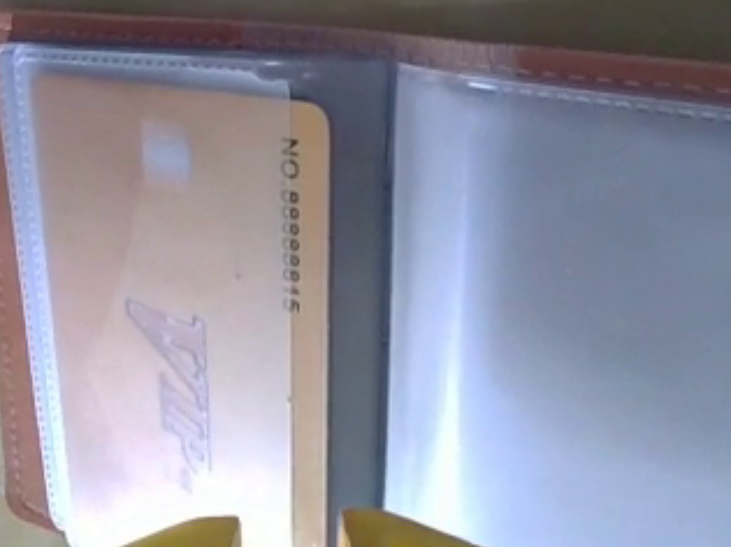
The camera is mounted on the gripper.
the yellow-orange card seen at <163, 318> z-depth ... 0.14 m
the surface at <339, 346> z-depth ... 0.12 m
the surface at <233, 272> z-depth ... 0.13 m
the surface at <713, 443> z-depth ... 0.11 m
